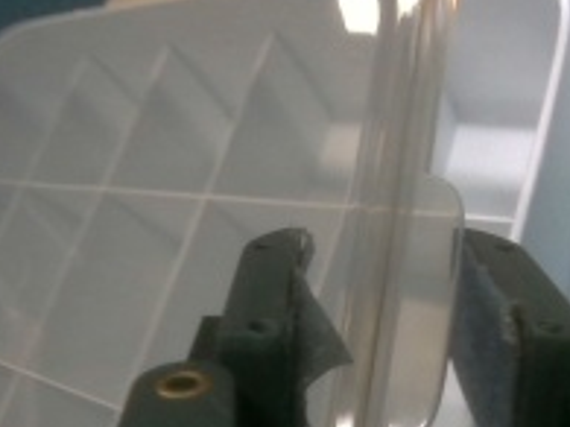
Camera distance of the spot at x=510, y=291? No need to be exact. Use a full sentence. Relative to the camera, the spot at x=510, y=291 sits at a depth of 8 cm.
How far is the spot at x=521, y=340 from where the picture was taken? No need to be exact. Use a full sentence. The camera is separated from the spot at x=521, y=340 by 7 cm.
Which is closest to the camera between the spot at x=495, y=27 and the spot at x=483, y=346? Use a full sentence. Of the spot at x=495, y=27 and the spot at x=483, y=346, the lower depth value goes to the spot at x=483, y=346.
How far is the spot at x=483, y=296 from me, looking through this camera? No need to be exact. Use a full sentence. Seen from the camera, the spot at x=483, y=296 lies at a depth of 8 cm.
